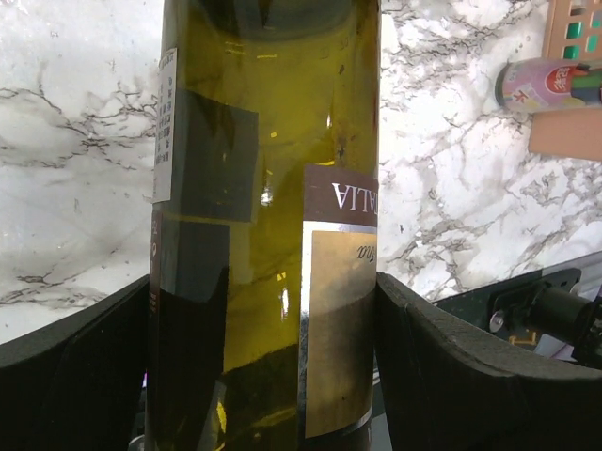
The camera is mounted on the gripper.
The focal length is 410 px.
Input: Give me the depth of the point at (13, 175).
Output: That's 0.222m.
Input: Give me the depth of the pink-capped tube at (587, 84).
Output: That's 0.342m.
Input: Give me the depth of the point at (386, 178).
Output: That's 0.368m.
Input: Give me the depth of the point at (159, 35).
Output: That's 0.242m.
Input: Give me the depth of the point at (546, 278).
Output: That's 0.563m.
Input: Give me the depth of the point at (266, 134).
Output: That's 0.106m.
